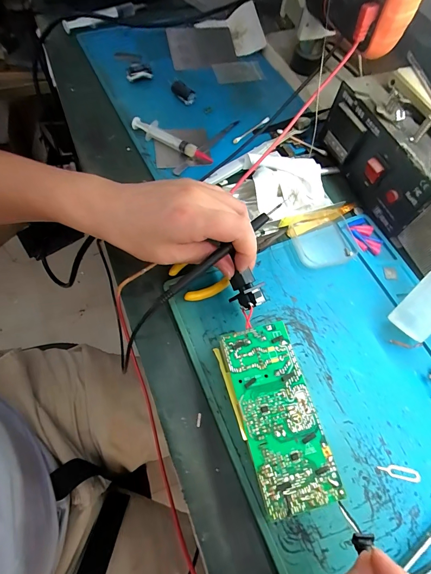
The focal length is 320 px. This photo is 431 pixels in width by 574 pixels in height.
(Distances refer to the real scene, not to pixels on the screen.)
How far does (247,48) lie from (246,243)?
15.80 inches

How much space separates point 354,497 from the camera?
24.1 centimetres

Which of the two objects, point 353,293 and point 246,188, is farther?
point 246,188

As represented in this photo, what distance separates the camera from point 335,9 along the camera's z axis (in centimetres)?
28.4

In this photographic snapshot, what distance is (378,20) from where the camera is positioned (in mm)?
247

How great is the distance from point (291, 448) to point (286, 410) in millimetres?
26

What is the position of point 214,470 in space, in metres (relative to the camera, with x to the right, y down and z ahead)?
(-0.001, 0.141, 0.244)

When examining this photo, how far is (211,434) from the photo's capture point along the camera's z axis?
0.254 metres

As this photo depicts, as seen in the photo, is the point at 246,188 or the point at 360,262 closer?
the point at 360,262

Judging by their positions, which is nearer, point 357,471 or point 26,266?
point 357,471

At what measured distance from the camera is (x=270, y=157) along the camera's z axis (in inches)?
14.83

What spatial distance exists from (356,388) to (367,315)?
0.073 metres

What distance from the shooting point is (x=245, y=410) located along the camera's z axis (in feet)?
0.795

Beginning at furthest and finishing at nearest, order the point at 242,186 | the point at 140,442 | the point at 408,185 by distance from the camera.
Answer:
the point at 140,442 → the point at 242,186 → the point at 408,185

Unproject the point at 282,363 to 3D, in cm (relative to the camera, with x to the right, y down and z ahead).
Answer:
(5.5, 6.2, 25.8)

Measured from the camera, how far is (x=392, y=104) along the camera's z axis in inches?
11.95

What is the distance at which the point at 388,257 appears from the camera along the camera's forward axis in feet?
1.115

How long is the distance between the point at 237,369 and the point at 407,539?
0.171m

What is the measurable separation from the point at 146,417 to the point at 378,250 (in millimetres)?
360

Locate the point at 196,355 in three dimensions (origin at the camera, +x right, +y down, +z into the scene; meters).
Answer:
(-0.017, 0.061, 0.283)

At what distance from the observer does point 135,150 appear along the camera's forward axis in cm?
38.8

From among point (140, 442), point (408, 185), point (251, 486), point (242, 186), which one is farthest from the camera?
point (140, 442)

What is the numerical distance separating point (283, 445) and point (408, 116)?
13.00 inches
